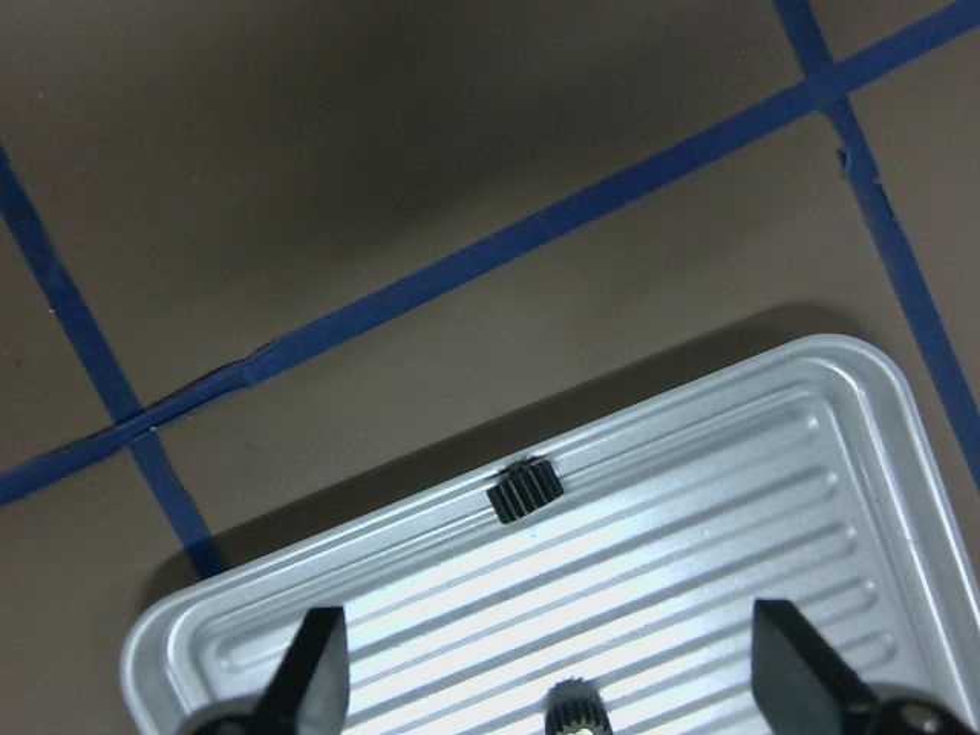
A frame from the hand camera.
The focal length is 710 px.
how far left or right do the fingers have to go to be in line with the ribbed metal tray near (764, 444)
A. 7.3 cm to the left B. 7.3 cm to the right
B
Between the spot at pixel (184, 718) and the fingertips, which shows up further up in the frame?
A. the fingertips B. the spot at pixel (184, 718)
A
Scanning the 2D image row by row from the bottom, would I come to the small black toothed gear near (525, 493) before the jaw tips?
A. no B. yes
A
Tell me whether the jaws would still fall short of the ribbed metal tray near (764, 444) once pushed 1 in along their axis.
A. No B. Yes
B
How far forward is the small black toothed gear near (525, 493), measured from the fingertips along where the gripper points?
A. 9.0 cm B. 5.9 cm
B
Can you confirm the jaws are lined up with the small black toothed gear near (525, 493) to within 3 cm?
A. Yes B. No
A
